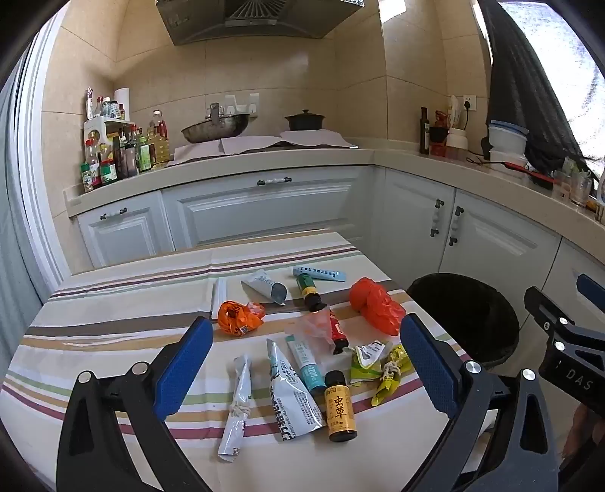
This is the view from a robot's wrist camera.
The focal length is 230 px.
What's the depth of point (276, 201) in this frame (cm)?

80.3 cm

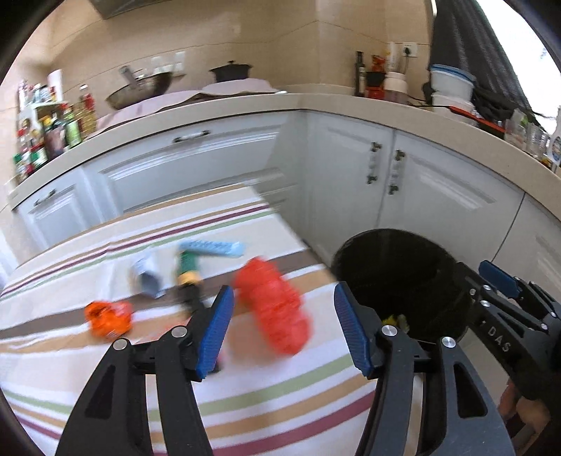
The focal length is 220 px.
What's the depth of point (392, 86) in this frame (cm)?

65.5 cm

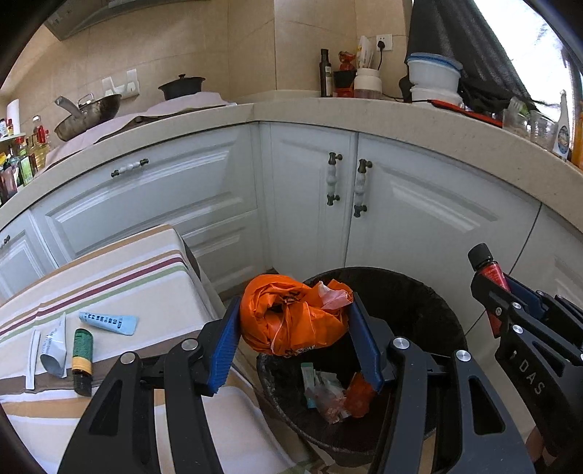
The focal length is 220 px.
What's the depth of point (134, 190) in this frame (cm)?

51.0 cm

